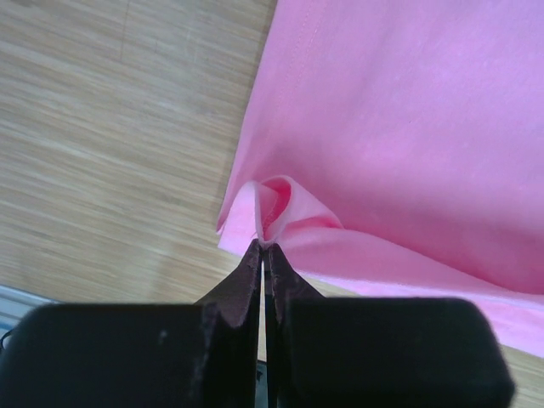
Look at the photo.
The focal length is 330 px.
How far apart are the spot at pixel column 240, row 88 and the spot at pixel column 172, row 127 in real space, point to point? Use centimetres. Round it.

~5 centimetres

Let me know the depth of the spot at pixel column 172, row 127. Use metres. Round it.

~0.20 metres

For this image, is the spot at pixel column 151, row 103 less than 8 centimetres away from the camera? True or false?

False

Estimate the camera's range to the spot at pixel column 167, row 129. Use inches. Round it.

~8 inches

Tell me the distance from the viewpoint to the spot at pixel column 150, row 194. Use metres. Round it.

~0.22 metres

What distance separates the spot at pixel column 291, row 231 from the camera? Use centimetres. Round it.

~21 centimetres

